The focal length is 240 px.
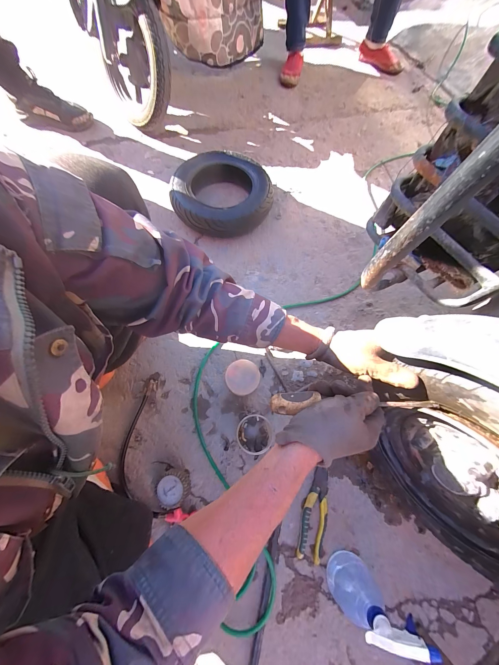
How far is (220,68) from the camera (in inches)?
38.61

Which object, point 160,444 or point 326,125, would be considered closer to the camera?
point 160,444

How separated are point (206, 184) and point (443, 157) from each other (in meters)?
0.726

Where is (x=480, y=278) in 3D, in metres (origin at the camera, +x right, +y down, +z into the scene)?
(0.311, -0.073, 0.325)

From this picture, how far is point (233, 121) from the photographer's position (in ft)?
3.163

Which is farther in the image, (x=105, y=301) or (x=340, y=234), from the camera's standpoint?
(x=340, y=234)

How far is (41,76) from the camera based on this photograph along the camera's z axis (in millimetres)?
1273

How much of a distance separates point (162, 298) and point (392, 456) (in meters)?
0.470

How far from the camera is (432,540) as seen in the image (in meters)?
0.527

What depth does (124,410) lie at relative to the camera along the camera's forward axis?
1.964 feet

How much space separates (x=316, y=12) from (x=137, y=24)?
0.974m

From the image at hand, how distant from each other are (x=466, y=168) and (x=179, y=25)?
3.899ft

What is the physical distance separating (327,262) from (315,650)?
90.3 centimetres

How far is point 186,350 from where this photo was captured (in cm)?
65.5

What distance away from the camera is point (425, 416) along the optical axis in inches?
13.91

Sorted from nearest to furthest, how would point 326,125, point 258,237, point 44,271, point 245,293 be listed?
point 44,271
point 245,293
point 258,237
point 326,125

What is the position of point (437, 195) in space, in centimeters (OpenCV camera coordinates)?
(17.5, -12.8, 22.5)

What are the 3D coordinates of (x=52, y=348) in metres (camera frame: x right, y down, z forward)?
(-0.153, 0.012, 0.187)

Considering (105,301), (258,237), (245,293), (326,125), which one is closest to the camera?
(105,301)

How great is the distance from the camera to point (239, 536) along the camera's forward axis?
236 millimetres

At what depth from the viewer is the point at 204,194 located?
0.870 metres

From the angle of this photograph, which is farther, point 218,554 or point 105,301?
point 105,301

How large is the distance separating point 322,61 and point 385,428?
158.9 centimetres
